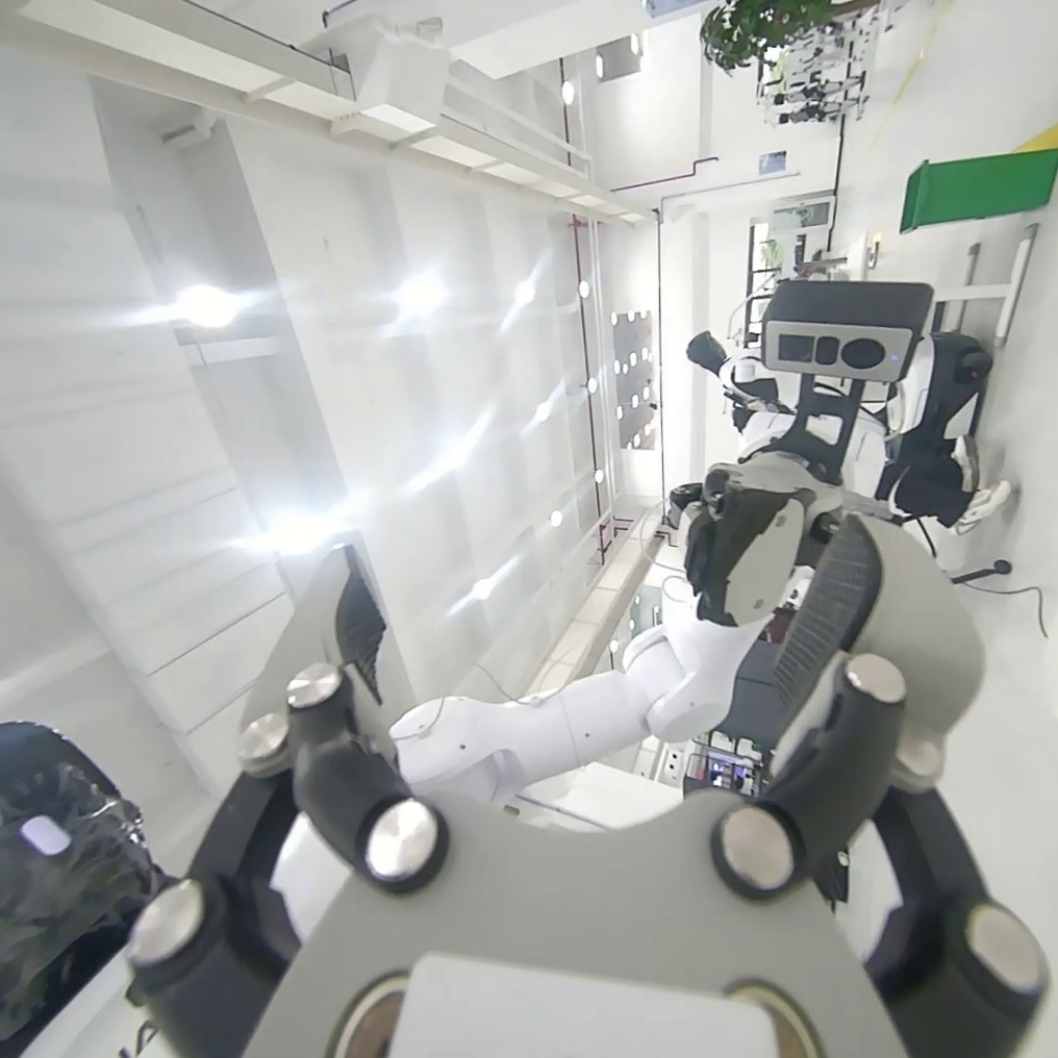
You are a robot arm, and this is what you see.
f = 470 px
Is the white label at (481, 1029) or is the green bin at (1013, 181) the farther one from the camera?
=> It's the green bin.
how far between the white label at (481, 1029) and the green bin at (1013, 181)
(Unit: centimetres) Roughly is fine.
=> Estimated: 282 centimetres.
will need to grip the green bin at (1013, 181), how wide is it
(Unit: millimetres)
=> Something like 225 millimetres.
